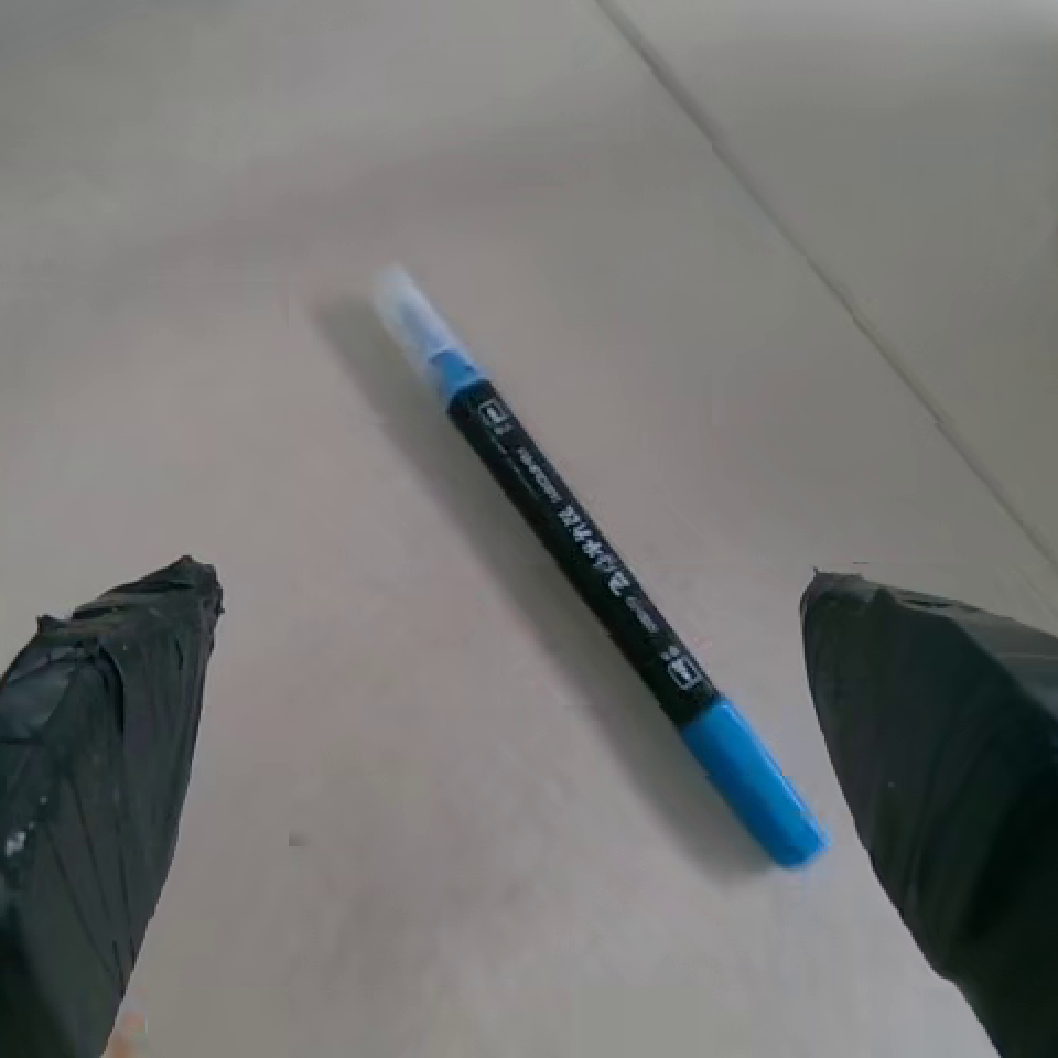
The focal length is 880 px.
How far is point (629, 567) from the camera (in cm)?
17.5
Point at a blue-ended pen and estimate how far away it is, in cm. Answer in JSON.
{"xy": [717, 732], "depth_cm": 15.6}
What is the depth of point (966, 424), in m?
0.205
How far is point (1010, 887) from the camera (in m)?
0.066
